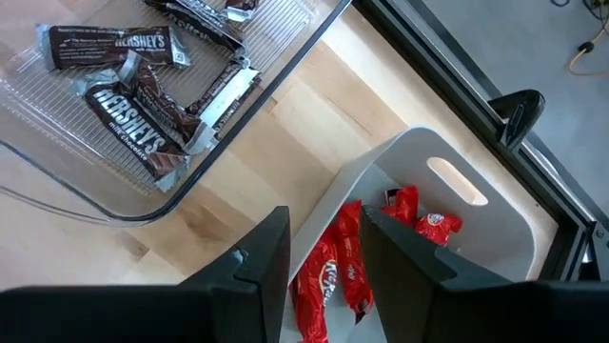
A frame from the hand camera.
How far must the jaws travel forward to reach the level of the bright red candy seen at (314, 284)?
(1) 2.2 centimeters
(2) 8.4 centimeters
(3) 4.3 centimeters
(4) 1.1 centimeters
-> (2)
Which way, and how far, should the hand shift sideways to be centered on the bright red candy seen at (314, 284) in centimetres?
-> left 0.3 centimeters
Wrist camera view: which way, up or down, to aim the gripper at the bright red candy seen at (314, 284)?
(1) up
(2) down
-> (2)
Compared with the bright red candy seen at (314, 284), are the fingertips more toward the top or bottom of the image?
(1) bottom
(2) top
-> (2)
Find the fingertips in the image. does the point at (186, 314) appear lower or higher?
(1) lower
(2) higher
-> (1)
